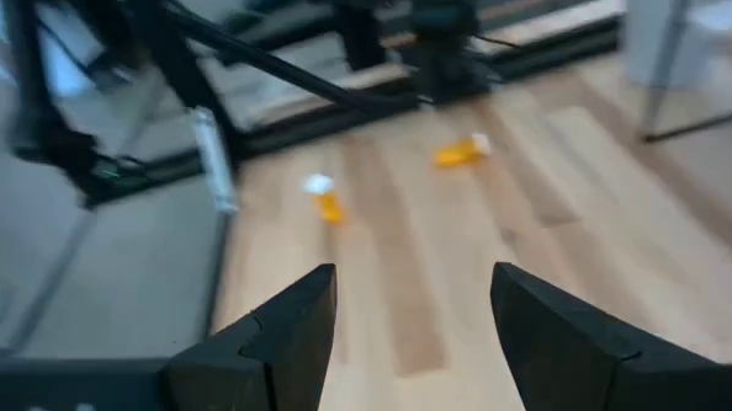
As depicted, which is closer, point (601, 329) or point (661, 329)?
point (601, 329)

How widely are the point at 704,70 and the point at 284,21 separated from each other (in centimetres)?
76.4

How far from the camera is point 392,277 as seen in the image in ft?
1.377

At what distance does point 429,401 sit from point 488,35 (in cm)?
63.9

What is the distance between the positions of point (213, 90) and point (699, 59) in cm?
63.2

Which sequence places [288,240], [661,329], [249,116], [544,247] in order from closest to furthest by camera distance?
[661,329] < [544,247] < [288,240] < [249,116]

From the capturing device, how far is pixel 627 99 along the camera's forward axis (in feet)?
1.670

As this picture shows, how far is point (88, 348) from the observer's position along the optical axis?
1578mm

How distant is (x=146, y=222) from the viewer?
2069 millimetres

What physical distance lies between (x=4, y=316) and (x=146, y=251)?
2.236 feet

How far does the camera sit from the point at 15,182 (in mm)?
2802

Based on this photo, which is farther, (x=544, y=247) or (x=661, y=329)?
(x=544, y=247)

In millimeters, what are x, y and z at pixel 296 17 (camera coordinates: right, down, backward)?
(-152, -411, -884)

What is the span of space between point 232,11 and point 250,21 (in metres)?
0.045

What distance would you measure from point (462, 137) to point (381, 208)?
15.8 centimetres

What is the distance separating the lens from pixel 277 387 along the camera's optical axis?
0.204ft

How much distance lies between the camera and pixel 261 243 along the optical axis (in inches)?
20.07

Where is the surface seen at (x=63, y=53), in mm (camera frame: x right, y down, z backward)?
(-2434, -1224, -3287)

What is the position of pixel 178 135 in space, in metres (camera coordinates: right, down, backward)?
(-1.180, -0.436, -2.548)

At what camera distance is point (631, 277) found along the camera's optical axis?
0.347 metres

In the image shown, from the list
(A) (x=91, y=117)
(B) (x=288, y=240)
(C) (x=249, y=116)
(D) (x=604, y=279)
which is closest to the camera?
(D) (x=604, y=279)

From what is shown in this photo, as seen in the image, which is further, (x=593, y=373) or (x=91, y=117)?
(x=91, y=117)

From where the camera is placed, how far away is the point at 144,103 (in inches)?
120.87
